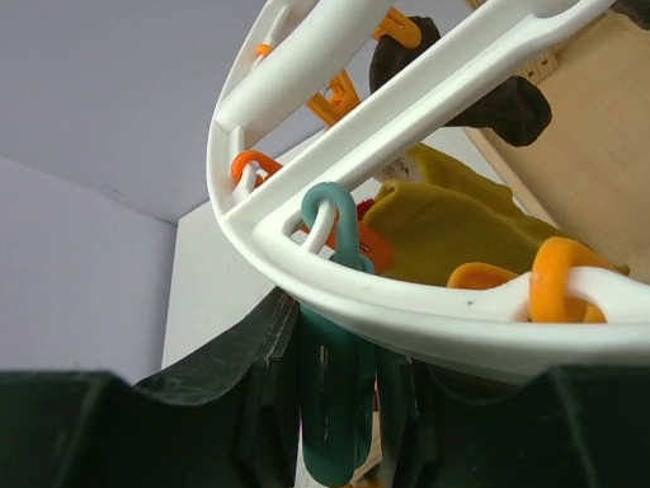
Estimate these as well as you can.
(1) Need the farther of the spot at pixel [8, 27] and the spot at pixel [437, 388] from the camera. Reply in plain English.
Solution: The spot at pixel [8, 27], it's more distant.
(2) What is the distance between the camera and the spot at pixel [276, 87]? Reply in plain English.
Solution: About 166 mm from the camera.
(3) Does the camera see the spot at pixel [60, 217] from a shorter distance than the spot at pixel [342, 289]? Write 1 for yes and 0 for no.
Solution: 0
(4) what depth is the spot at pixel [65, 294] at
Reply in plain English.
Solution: I'd estimate 932 mm.
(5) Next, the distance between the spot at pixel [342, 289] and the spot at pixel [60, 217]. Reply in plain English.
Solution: Just about 1016 mm.
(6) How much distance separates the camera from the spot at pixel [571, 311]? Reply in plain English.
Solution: The spot at pixel [571, 311] sits about 72 mm away.
